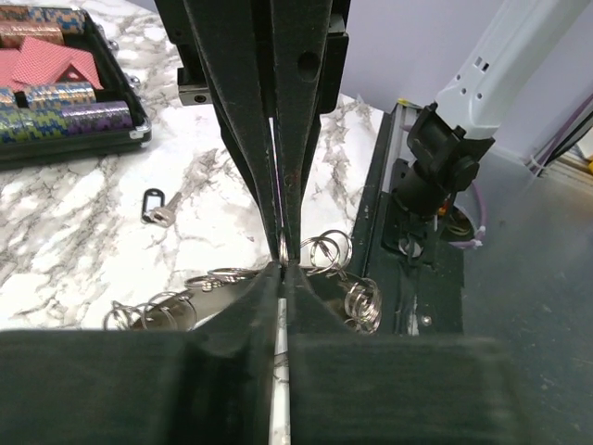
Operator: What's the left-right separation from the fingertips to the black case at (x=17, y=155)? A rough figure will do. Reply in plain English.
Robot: 274 millimeters to the left or so.
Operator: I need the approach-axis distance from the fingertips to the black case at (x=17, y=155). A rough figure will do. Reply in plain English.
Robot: Approximately 203 millimeters.
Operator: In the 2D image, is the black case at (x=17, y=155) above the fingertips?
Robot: Yes.
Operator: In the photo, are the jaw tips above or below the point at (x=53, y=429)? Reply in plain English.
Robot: The jaw tips appear above the point at (x=53, y=429) in the photo.
